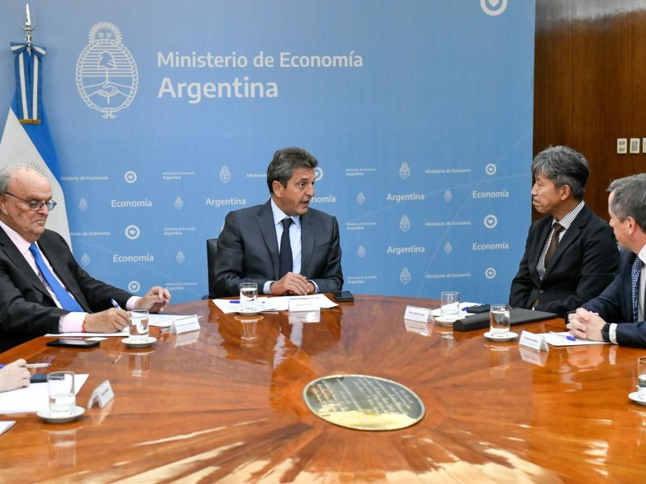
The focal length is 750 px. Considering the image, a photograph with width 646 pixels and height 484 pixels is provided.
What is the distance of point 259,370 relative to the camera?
2.43 m

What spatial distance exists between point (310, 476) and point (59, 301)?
224 cm

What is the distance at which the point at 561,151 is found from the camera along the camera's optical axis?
13.5 feet

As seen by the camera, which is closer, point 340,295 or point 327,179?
point 340,295

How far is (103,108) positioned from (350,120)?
6.10 feet

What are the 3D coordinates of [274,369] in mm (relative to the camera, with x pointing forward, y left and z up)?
(2434, 156, -415)

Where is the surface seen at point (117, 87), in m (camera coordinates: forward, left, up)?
(5.54, 1.52, 1.14)

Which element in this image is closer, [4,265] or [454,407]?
[454,407]

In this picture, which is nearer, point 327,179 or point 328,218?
point 328,218

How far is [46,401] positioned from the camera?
82.9 inches

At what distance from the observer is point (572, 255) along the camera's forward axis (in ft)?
12.7

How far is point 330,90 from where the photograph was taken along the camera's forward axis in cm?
583

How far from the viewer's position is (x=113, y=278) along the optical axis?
5.65 m

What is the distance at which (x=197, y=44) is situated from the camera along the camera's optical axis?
560cm

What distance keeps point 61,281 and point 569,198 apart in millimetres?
2649

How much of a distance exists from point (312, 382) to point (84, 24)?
4120mm

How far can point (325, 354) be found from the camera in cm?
263

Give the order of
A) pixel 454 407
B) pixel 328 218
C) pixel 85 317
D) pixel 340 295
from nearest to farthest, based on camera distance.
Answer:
pixel 454 407, pixel 85 317, pixel 340 295, pixel 328 218

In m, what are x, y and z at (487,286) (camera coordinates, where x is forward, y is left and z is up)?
(6.19, -1.36, -0.37)

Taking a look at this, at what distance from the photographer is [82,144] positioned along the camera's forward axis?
5507 mm

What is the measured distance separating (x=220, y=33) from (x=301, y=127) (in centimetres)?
92

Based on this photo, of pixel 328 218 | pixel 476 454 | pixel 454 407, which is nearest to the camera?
pixel 476 454

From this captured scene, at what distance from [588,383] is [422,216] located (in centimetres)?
382
